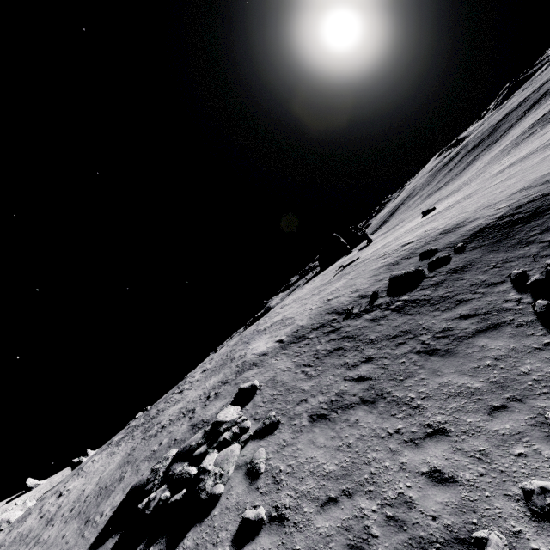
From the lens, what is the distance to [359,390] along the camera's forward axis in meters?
9.12

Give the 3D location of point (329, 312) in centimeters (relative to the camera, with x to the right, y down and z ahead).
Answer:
(359, 246, 1811)

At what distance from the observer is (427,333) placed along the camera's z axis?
9.85 meters

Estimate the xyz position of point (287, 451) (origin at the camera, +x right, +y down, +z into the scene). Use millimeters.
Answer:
(377, 5348, 8328)

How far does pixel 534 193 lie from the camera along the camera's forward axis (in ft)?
48.9

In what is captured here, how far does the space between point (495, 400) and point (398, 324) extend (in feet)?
17.6

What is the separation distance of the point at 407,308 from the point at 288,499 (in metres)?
8.78

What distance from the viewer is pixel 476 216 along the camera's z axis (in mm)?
17234

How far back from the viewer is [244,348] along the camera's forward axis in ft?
81.7

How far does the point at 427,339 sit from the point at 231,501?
791cm

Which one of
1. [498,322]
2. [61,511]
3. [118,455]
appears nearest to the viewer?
[498,322]

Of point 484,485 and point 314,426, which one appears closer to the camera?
point 484,485

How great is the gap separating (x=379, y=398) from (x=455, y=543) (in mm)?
3942

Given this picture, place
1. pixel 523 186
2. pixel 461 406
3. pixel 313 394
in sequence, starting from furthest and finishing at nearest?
pixel 523 186 > pixel 313 394 > pixel 461 406

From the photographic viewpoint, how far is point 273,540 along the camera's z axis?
6047mm

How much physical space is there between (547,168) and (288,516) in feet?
77.6

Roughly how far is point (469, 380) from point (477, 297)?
4.22m

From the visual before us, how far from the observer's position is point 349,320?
14930 millimetres

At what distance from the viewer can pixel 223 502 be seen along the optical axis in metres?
7.80

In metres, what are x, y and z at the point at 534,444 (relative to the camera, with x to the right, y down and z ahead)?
(4.75, 3.10, 5.03)

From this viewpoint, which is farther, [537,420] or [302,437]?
[302,437]

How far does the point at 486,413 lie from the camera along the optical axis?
605 cm
